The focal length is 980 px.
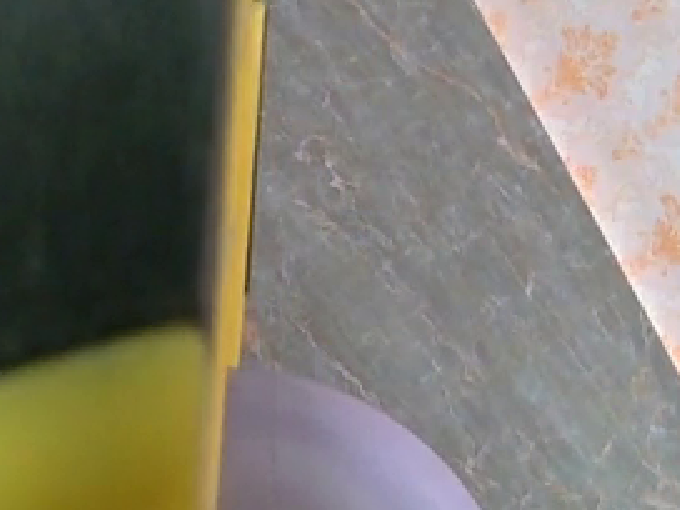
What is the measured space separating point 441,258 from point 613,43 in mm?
238

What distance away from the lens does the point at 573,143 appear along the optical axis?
71.7 cm

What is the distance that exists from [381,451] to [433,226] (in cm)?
50.2

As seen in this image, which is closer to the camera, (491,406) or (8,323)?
(8,323)

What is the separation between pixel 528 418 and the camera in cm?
53.1

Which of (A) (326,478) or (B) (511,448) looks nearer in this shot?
(A) (326,478)

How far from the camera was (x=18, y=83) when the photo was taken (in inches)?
1.90

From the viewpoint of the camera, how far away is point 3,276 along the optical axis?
51 mm

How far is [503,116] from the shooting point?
682 millimetres

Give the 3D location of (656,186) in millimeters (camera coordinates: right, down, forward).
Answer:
(208, -45, 673)

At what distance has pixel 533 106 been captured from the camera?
2.336 feet

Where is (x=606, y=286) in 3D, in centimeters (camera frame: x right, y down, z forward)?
(16.8, 2.0, 64.1)

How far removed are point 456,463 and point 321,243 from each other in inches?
5.09

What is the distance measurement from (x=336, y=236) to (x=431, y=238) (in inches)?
2.75

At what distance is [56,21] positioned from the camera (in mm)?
48

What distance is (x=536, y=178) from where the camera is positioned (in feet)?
2.172

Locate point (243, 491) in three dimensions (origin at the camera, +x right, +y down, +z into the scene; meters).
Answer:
(-0.007, 0.016, 0.067)

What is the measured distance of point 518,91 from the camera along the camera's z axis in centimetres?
71.0

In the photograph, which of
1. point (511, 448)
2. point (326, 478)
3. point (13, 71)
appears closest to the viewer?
point (13, 71)

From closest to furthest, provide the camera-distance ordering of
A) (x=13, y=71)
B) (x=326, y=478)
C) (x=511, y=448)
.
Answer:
(x=13, y=71), (x=326, y=478), (x=511, y=448)
